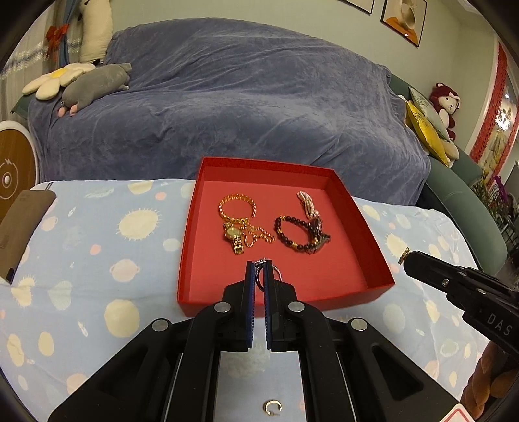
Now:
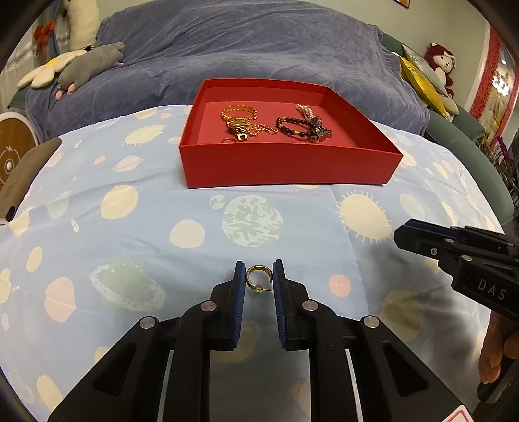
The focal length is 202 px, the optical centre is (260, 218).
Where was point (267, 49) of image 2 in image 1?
[274, 90]
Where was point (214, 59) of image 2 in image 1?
[219, 102]
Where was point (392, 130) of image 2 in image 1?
[392, 209]
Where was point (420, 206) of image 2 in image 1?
[402, 314]
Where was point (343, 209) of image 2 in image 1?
hidden
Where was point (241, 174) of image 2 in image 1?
hidden
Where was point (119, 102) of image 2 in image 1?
[119, 136]
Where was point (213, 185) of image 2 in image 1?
hidden
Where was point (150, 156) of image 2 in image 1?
[146, 264]
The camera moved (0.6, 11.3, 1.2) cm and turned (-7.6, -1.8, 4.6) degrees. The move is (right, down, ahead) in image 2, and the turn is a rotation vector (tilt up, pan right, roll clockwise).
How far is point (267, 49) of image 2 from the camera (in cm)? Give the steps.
In image 1: (274, 90)
Lens distortion: too large to triangulate
Depth ~ 77.9 cm
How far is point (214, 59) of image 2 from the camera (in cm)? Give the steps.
In image 1: (219, 102)
Lens distortion: too large to triangulate
Depth ~ 61.7 cm
